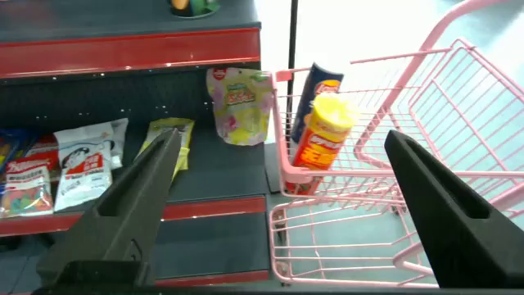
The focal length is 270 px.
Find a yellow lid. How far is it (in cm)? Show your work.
Pixel: (336, 110)
Endpoints: (314, 99), (356, 120)
Size in pixels = √((356 - 314)² + (120 - 99)²) = 47 px
Physical size ≈ 6.6 cm
Distance from the camera = focal length × physical size / size in pixels = 270 × 6.6 / 47 = 37.9 cm
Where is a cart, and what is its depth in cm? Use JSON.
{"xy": [345, 229], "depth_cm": 114.7}
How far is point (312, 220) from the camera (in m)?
1.121
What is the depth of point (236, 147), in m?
0.754
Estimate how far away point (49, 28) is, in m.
0.335
